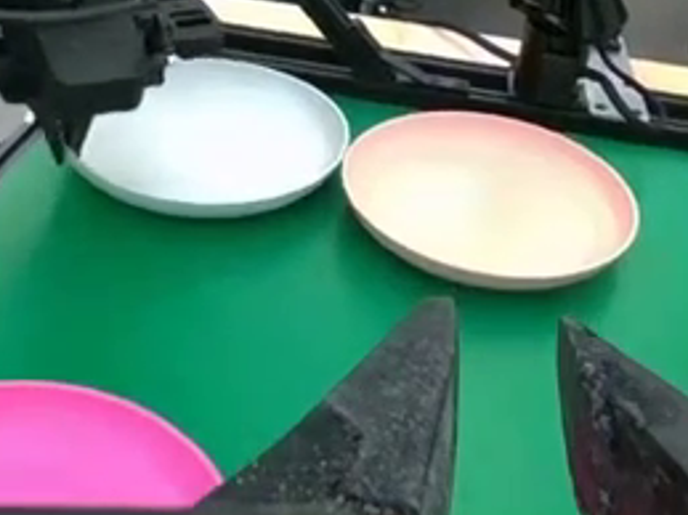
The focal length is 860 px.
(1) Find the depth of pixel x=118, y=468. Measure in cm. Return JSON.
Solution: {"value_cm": 36.8}
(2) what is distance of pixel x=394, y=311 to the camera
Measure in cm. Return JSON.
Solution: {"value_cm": 47.3}
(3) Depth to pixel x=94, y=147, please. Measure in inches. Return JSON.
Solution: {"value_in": 22.4}
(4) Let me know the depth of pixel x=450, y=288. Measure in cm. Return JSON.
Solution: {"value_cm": 49.3}
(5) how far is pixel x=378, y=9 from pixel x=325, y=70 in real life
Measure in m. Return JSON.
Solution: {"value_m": 2.229}
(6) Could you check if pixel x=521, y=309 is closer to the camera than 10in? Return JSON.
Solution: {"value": false}
